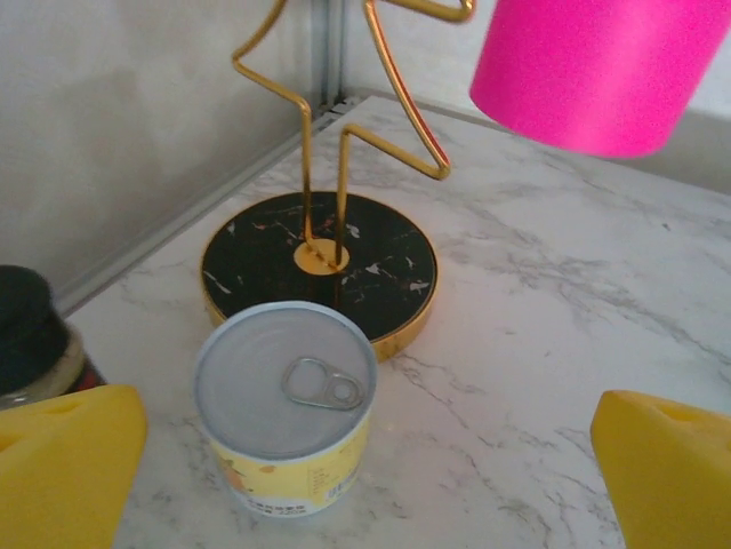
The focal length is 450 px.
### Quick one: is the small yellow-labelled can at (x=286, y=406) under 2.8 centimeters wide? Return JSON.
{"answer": false}

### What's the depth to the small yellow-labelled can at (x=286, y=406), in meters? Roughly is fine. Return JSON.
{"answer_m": 0.17}

